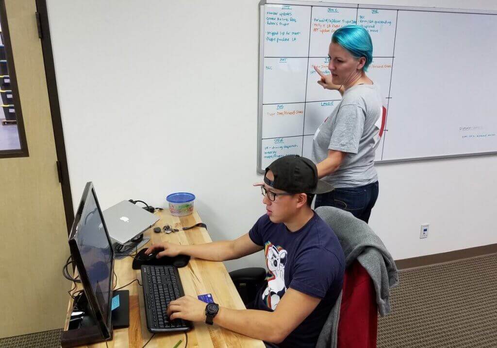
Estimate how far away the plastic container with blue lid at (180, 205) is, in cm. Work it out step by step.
Edge pixels: (165, 199), (195, 199)
True size ≈ 16.8 cm
Size in the image = 195 - 165 = 30 px
Focal length ≈ 360 px
Distance = focal length * true size / size in the image = 360 * 16.8 / 30 = 201.6 cm
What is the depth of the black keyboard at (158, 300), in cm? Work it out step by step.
Edge pixels: (162, 265), (170, 332)
True size ≈ 24.1 cm
Size in the image = sqrt((170 - 162)^2 + (332 - 265)^2) = 67 px
Distance = focal length * true size / size in the image = 360 * 24.1 / 67 = 129.5 cm
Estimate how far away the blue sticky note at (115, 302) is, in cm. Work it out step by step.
Edge pixels: (115, 295), (115, 309)
True size ≈ 4.9 cm
Size in the image = 309 - 295 = 14 px
Distance = focal length * true size / size in the image = 360 * 4.9 / 14 = 126.0 cm
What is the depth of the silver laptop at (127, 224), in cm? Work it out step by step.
Edge pixels: (111, 240), (155, 215)
True size ≈ 24.5 cm
Size in the image = sqrt((155 - 111)^2 + (240 - 215)^2) = 51 px
Distance = focal length * true size / size in the image = 360 * 24.5 / 51 = 172.9 cm
